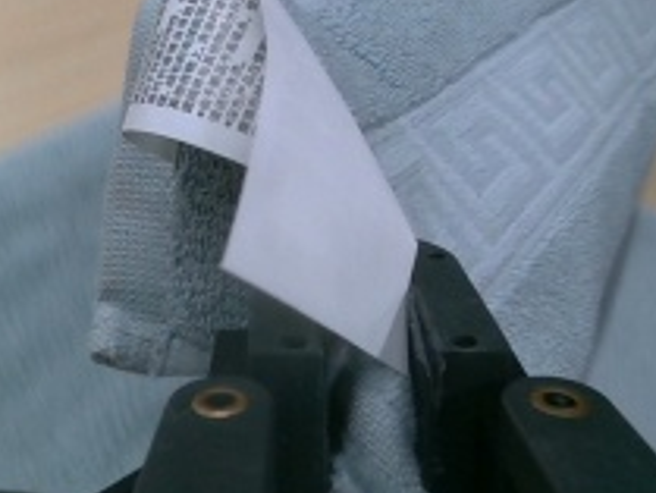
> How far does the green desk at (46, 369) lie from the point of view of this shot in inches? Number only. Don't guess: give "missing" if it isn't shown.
missing
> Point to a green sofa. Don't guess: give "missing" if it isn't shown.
missing
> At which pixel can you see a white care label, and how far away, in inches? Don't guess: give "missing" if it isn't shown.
(277, 171), 3.7 inches
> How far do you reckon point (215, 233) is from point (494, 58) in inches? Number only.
5.1
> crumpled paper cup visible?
No
